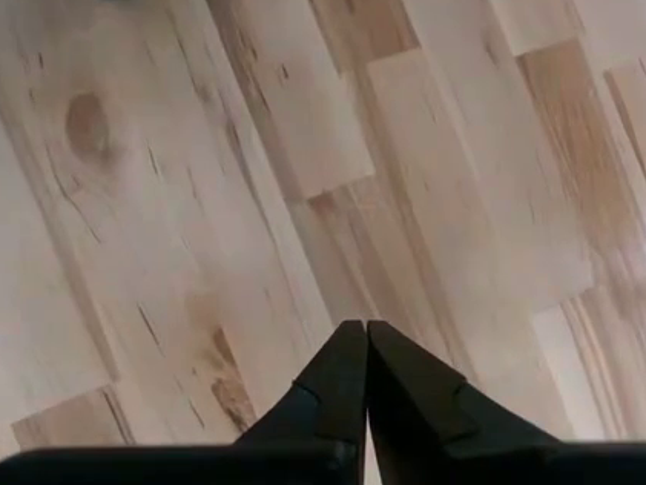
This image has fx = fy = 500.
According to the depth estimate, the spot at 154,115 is 21cm from the camera.
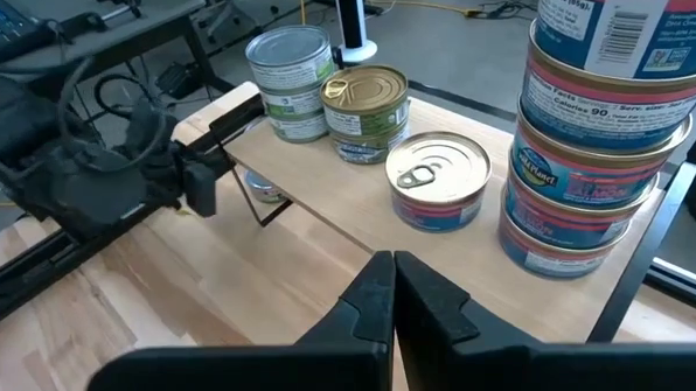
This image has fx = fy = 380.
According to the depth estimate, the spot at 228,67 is 291cm from the camera.
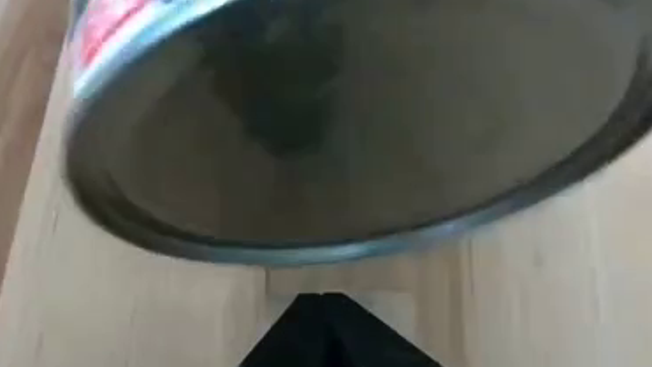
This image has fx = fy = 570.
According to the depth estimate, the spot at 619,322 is 13cm from the camera.
